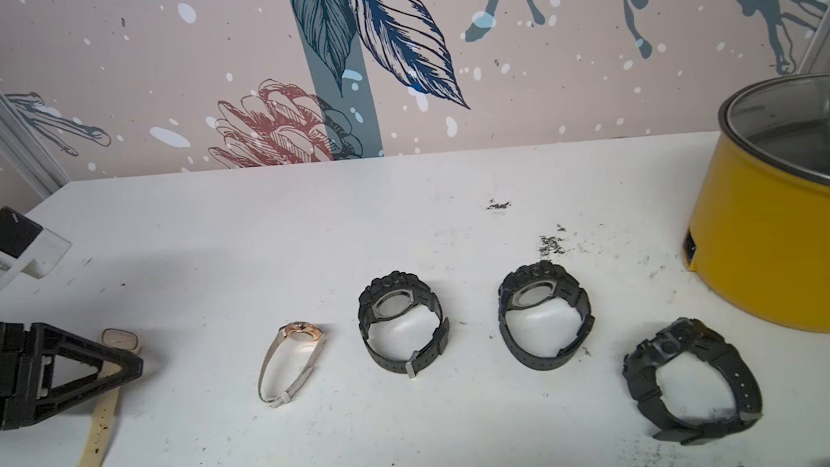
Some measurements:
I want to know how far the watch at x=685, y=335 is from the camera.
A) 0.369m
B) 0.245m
B
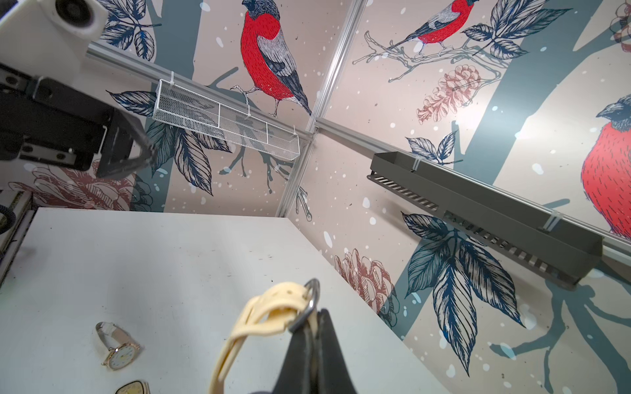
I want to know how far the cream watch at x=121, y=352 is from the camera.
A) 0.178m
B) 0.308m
B
